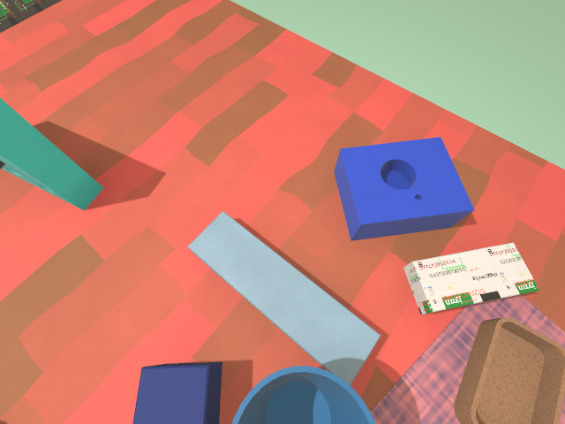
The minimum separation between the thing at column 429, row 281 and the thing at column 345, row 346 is 46 mm.
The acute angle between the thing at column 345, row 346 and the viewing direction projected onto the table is 49°.
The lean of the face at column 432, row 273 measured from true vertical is 90°.
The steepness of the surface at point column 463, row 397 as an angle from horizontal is 90°.
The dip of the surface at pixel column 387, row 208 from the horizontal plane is 0°.
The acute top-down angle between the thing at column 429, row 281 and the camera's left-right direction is 10°.
